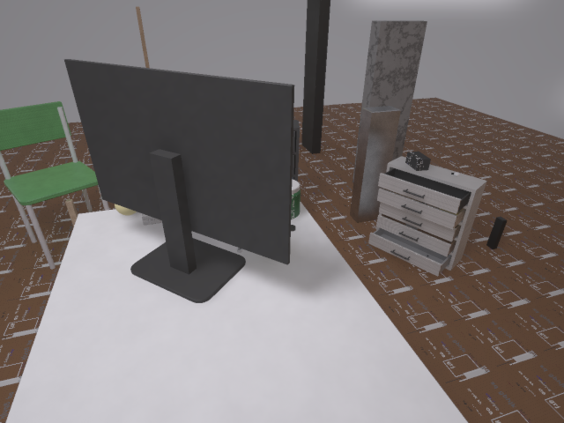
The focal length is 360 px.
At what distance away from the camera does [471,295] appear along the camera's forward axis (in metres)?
1.959

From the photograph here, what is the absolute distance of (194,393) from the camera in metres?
0.551

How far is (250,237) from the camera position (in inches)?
26.43

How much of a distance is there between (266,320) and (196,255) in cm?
25.8

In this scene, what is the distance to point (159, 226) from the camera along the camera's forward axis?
38.10 inches

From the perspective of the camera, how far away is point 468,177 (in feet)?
6.608

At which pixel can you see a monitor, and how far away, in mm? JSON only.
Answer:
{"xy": [195, 165], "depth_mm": 659}

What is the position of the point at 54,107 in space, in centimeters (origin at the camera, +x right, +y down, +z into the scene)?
(-138.9, -63.1, 217.0)

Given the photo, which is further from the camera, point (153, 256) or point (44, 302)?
point (44, 302)

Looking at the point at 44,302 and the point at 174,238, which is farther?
the point at 44,302

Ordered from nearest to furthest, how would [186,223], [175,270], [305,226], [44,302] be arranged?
[186,223], [175,270], [305,226], [44,302]

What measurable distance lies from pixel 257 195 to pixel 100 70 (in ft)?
1.269

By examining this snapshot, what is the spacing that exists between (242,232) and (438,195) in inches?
60.02

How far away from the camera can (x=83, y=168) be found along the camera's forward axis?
7.446 feet

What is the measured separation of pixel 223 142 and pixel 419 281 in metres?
1.783

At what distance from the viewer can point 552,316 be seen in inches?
72.05

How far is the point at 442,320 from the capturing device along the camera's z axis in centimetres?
180.2

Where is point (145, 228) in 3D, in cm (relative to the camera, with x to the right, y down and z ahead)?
(-36.6, 4.6, 95.6)
